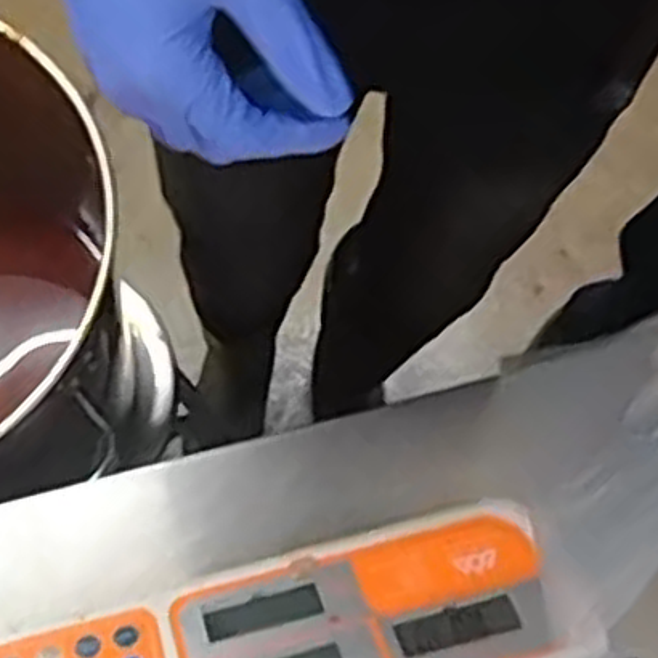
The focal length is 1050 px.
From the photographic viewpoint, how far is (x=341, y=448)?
0.563 meters

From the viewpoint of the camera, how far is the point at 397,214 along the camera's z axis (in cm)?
78.1

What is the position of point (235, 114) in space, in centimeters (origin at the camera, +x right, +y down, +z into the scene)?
(-3.5, -7.9, 38.9)

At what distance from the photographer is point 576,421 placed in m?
0.558

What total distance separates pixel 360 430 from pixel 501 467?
7.5 cm

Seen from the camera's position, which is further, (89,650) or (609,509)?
(609,509)

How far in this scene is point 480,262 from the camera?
0.880m

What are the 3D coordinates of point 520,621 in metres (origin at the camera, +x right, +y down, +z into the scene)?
(0.082, 0.127, 0.461)

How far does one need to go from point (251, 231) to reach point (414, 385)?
0.624 meters

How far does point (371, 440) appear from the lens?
22.26 inches

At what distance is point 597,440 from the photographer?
547 mm

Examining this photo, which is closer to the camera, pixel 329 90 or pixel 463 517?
pixel 329 90

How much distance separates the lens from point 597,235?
1.482m

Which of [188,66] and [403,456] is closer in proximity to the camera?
[188,66]

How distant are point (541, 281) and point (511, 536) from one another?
3.304 feet

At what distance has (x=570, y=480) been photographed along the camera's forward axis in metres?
0.541

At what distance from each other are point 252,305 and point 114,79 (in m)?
0.561

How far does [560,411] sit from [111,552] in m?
0.244

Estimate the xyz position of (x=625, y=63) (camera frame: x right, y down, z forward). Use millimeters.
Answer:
(166, -150, 629)

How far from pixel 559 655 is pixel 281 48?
0.264 meters

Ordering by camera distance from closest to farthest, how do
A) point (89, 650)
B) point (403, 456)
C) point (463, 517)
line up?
point (89, 650), point (463, 517), point (403, 456)

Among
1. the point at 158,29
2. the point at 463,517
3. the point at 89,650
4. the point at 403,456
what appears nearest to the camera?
the point at 158,29

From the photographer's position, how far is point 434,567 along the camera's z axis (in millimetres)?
482
